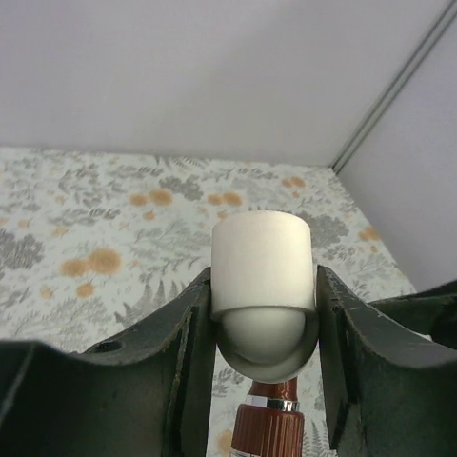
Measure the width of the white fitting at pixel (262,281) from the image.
1.2in.

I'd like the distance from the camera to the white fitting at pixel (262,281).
4.6in.

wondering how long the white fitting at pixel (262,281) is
2.3in.

